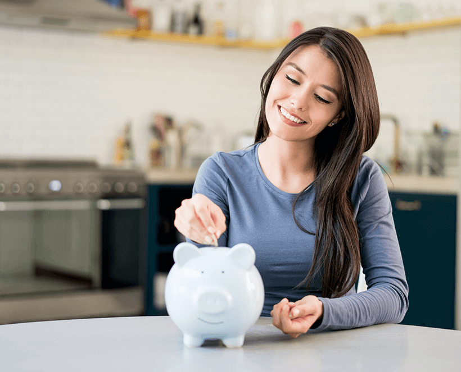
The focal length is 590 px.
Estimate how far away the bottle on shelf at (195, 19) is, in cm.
435.5
